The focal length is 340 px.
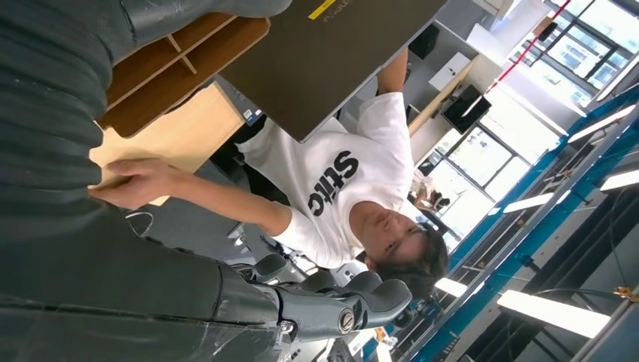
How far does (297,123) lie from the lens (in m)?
0.435

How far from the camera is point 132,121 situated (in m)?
0.343
